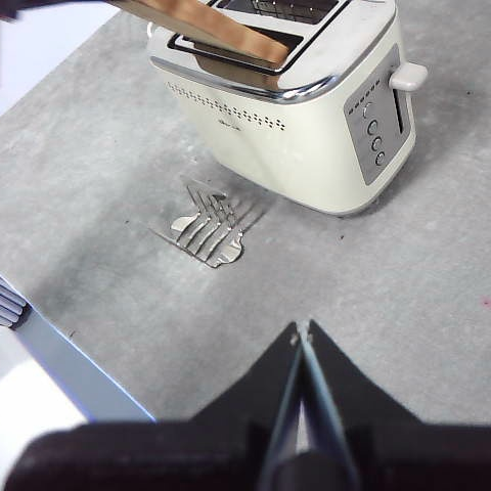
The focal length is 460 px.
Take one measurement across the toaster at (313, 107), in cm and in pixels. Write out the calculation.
Real size: about 23.8 cm
Endpoints: (182, 107), (410, 107)
Size in the image = 410 - 182 = 228 px
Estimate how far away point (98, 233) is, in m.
0.611
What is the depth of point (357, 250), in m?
0.476
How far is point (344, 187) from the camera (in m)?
0.449
